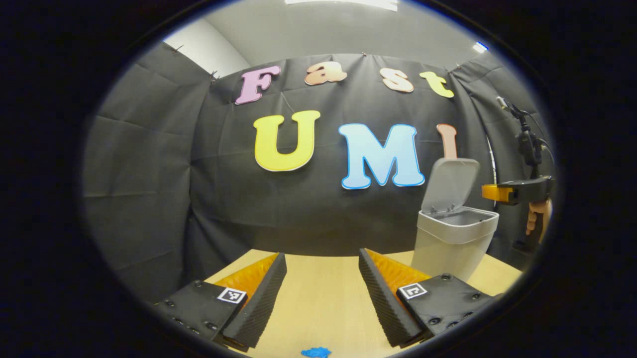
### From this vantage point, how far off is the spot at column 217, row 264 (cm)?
76.7 cm

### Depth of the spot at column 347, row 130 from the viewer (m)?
0.679 m

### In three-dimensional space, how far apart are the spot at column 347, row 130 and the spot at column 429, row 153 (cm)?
44.5 cm

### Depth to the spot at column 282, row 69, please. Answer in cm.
73.9 cm

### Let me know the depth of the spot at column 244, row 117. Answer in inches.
29.4 in

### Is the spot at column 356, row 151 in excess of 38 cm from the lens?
yes

